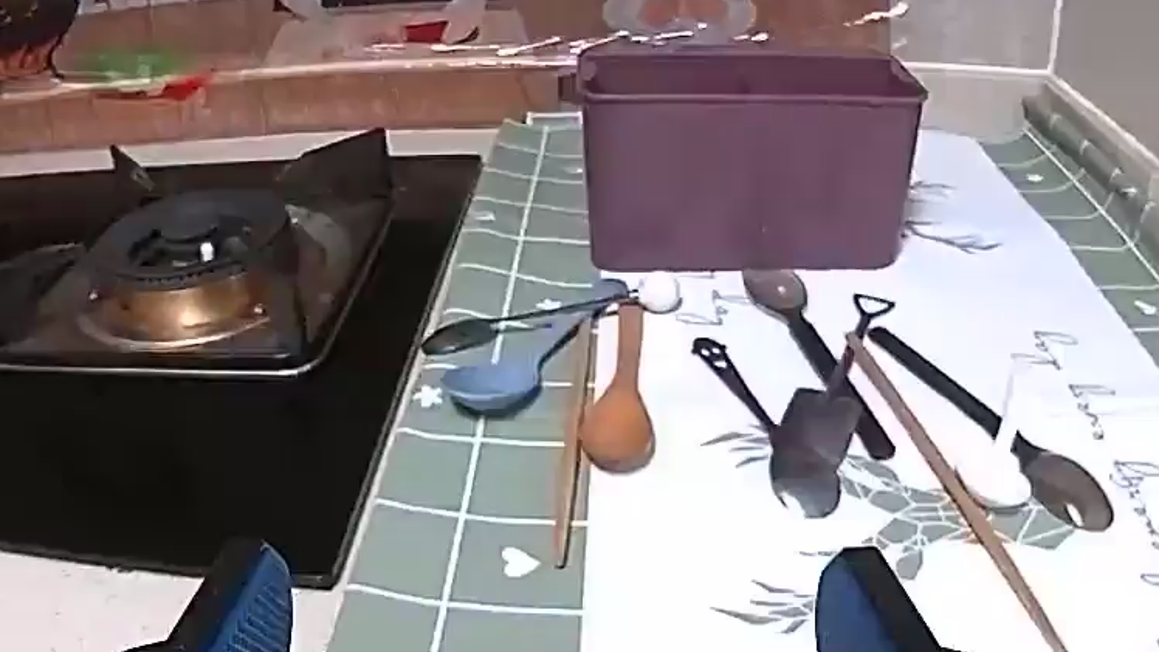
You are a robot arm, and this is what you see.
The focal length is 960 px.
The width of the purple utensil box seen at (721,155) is 18.2cm.
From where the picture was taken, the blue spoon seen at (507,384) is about 43.5cm away.
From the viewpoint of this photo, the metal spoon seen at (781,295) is 50.3cm away.
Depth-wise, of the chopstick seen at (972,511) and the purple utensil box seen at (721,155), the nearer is the chopstick.
